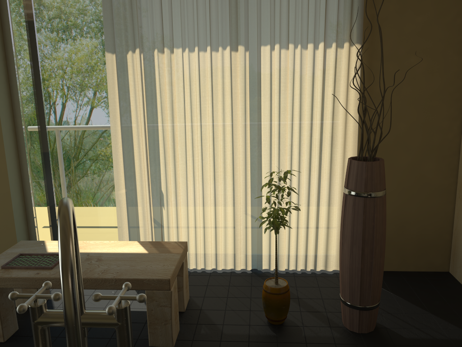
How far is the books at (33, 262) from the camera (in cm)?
231.3
